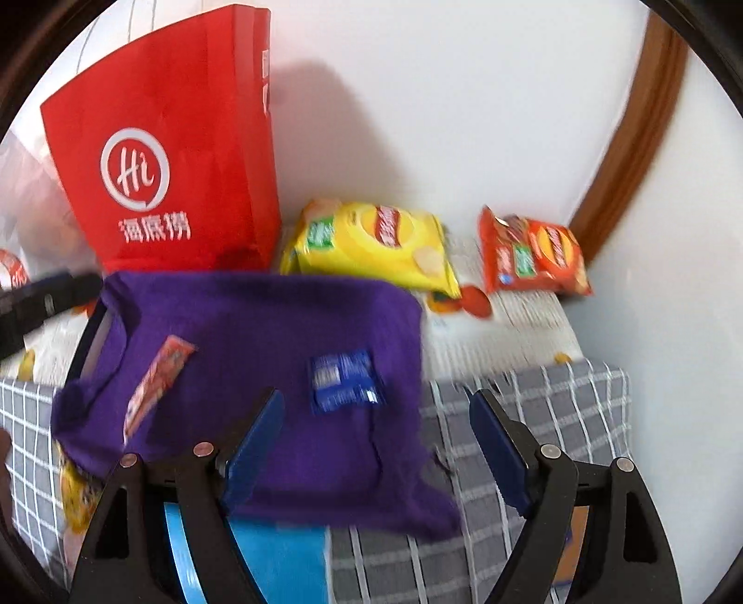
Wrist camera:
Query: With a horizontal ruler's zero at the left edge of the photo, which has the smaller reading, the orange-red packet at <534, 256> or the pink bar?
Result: The pink bar
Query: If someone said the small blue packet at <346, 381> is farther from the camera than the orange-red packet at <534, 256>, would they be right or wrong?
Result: Wrong
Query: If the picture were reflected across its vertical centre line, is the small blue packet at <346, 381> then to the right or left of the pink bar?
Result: Left
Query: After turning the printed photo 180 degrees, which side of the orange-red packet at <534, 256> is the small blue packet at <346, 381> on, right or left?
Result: Right
